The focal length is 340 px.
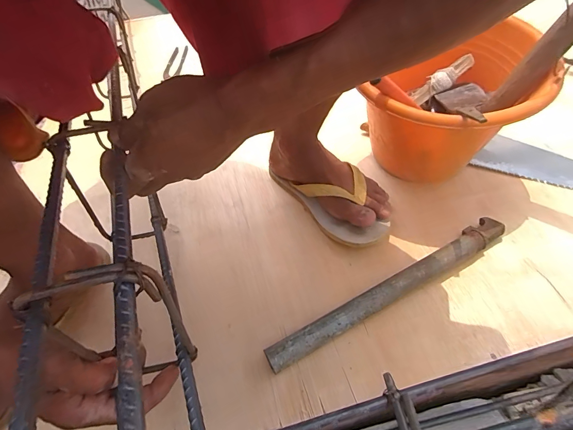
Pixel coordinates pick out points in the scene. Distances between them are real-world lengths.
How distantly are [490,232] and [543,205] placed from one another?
11.9cm

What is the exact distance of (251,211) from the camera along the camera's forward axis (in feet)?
1.743

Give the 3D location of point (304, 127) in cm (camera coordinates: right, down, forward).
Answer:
(2.4, -11.6, 44.7)

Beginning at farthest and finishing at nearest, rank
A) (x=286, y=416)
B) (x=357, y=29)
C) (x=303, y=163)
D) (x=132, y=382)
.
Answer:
(x=303, y=163)
(x=286, y=416)
(x=357, y=29)
(x=132, y=382)

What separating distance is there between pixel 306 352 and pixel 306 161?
25.3cm

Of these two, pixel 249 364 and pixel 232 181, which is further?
pixel 232 181

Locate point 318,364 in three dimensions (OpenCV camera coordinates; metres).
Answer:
(0.034, 0.159, 0.361)

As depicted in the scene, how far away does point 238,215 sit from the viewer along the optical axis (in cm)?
52.6

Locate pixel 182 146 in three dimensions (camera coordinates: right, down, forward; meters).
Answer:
(-0.075, -0.049, 0.245)

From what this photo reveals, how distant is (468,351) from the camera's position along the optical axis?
357 millimetres

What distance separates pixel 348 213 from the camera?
1.512ft

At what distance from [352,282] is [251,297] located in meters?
0.128

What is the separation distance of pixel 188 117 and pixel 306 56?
8.9cm

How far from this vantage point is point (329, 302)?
41.2cm

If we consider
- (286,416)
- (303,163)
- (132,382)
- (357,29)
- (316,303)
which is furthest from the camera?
(303,163)

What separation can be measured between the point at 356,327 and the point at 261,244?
0.175 m

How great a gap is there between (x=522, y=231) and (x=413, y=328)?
0.221 meters

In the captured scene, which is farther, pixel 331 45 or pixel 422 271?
pixel 422 271

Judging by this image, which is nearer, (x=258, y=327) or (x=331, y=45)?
(x=331, y=45)

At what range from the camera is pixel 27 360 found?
16.3 centimetres

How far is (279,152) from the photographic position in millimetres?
510

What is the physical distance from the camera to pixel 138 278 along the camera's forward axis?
0.594 ft

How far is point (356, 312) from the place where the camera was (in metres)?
0.371
